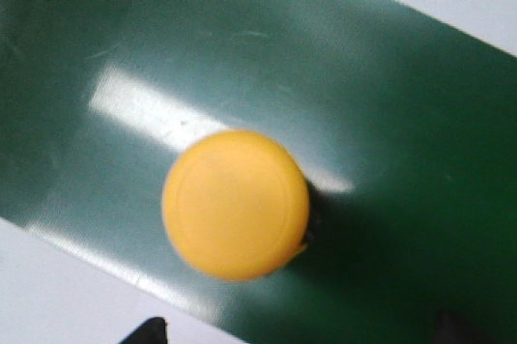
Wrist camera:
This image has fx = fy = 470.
| the yellow button span across | 35 mm |
